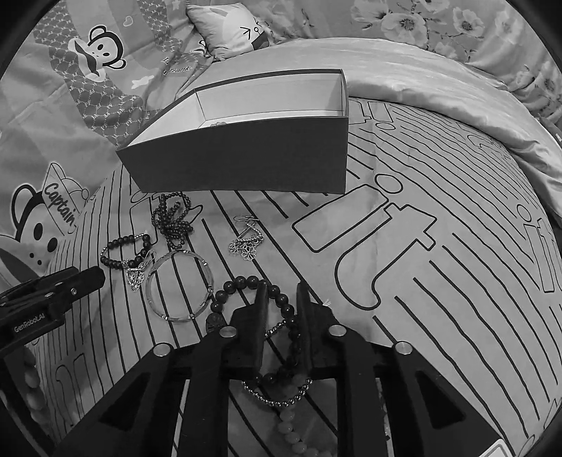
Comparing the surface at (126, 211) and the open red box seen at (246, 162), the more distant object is the surface at (126, 211).
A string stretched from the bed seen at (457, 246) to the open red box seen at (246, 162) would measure 172 mm.
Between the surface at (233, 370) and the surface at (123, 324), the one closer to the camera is the surface at (233, 370).
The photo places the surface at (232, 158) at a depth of 157 mm.
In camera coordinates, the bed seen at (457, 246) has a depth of 122 mm.
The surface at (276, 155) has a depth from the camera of 148 mm.
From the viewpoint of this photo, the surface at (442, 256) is 121 mm away.
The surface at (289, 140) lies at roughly 136 mm from the camera.
